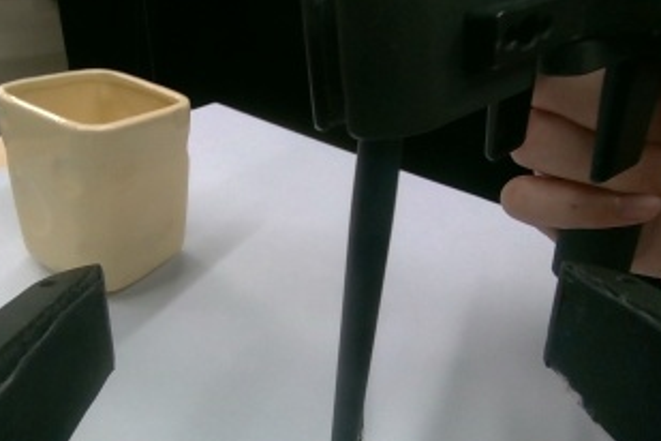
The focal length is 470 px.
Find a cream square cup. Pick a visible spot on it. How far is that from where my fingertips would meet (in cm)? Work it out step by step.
Where the fingertips would meet: at (322, 282), depth ≈ 11.4 cm
Cream square cup: at (95, 174), depth ≈ 23.3 cm
Forward = object depth - fingertip depth = 23.3 - 11.4 = 11.9 cm
Right of the fingertips ≈ -10.4 cm
Down from the fingertips ≈ -4.6 cm
Straight-line distance = √(forward² + right² + down²) = √(11.9² + (-10.4)² + (-4.6)²) = 16.5 cm
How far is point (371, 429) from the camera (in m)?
0.237
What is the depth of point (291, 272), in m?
0.335
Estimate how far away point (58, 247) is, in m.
0.267
